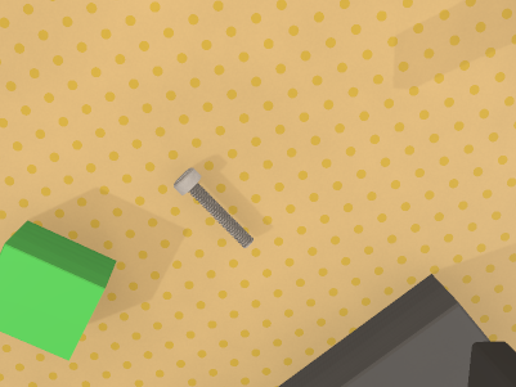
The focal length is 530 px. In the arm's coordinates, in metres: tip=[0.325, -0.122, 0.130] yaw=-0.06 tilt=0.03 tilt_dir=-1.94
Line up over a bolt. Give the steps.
Bolt: at (211, 206)
Going straight down, the gripper lands at: (208, 220)
Gap right in the image ≈ 0.002 m
Gap up in the image ≈ 0.007 m
Image right, in the arm's axes = (cos(yaw), sin(yaw)) = (cos(-0.06), sin(-0.06)) = (0.998, -0.060)
Image up, in the arm's axes = (-sin(yaw), cos(yaw)) = (0.060, 0.998)
Move = gap right × image right + gap up × image up = 0.002 × (0.998, -0.060) + 0.007 × (0.060, 0.998) = (0.002, 0.007) m
Goal = tip + move = (0.325, -0.122) + (0.002, 0.007) = (0.327, -0.115) m
Distance to move = √(0.002² + 0.007²) = 0.007 m
Lined up before the move (within 0.02 m)? 0.007 < 0.02, so yes
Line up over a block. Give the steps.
Block: at (44, 289)
Going straight down, the gripper lands at: (208, 220)
Gap right in the image ≈ -0.052 m
Gap up in the image ≈ -0.015 m
Image right, in the arm's axes = (cos(yaw), sin(yaw)) = (cos(-0.06), sin(-0.06)) = (0.998, -0.060)
Image up, in the arm's axes = (-sin(yaw), cos(yaw)) = (0.060, 0.998)
Move = gap right × image right + gap up × image up = -0.052 × (0.998, -0.060) + (-0.015) × (0.060, 0.998) = (-0.053, -0.012) m
Goal = tip + move = (0.325, -0.122) + (-0.053, -0.012) = (0.272, -0.134) m
Distance to move = √((-0.053)² + (-0.012)²) = 0.054 m
Lined up before the move (within 0.02 m)? 0.054 ≥ 0.02, so no
